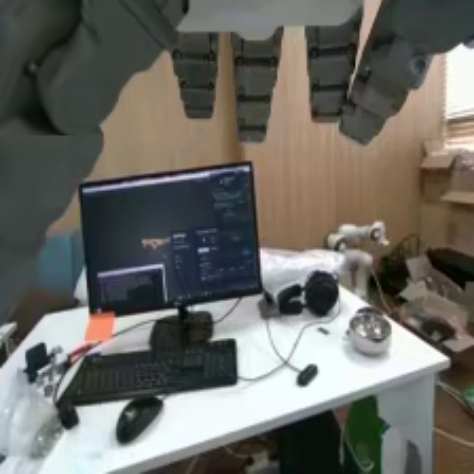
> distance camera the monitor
909 mm
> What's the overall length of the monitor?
535 mm
